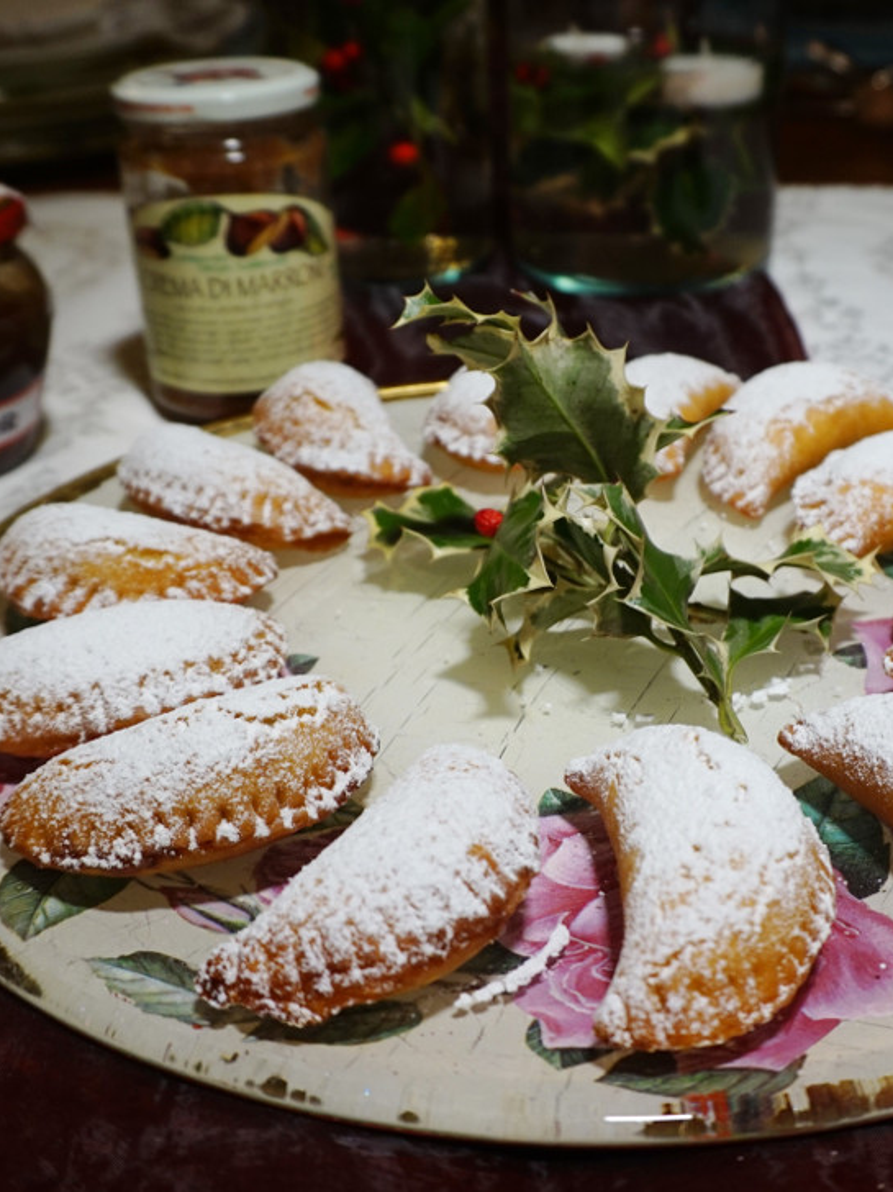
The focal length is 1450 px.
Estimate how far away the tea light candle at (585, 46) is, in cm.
54.7
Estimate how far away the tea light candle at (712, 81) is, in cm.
55.3
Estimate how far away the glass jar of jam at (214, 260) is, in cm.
47.9
